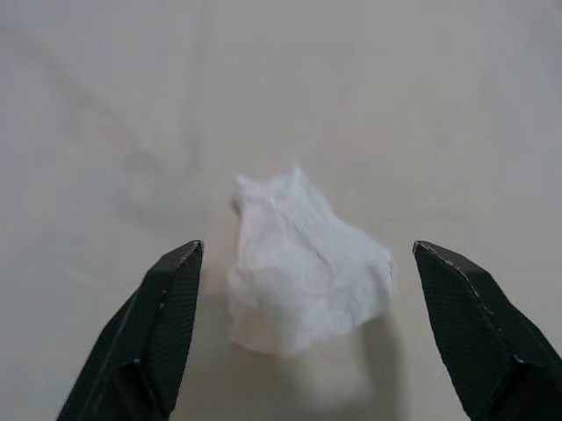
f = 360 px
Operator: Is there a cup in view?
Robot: No, there isn't.
Operator: Which one's nearer, the spot at <504, 310> or the spot at <380, 403>? Tell me briefly.
Robot: The nearer one is the spot at <504, 310>.
Operator: Please tell me whether the spot at <368, 386> or the spot at <434, 271> is farther from the camera. Tell me briefly.
Robot: My answer is the spot at <368, 386>.
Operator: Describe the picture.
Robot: A crumpled white tissue sits on a pale surface between two black gripper fingers.
Operator: Which of these is closer to the viewer: the spot at <488, 315> or the crumpled white tissue seen at <304, 259>? Tell me briefly.
Robot: The spot at <488, 315> is closer.
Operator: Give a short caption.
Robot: Crumpled tissue between gripper fingers
Operator: Distance between the crumpled white tissue seen at <304, 259> and the spot at <319, 351> please
In inches, please. Tell me briefly.
Robot: The distance is about 1.4 inches.
